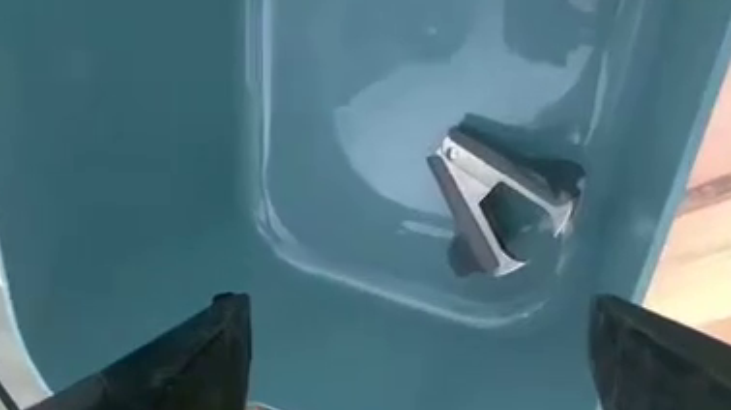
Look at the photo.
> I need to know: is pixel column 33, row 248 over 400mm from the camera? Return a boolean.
false
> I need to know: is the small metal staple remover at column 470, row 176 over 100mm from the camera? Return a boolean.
true
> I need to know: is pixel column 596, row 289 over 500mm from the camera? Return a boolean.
false
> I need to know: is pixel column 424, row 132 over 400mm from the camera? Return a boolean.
false
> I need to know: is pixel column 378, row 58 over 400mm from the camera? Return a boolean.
false
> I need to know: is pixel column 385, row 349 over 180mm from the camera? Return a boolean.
true
